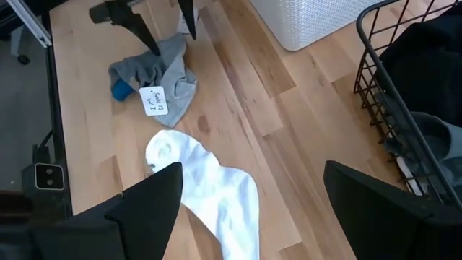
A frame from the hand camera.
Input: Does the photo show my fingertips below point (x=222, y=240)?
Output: no
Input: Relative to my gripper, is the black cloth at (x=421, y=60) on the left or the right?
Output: right
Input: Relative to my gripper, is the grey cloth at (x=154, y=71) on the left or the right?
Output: left
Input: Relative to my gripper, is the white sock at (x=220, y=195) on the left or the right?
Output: left
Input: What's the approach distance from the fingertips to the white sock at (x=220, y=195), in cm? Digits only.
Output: 17.2
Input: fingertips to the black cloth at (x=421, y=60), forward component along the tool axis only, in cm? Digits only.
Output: 13.9
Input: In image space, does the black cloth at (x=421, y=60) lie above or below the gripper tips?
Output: above
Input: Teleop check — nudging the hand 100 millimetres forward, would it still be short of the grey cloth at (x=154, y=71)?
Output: yes
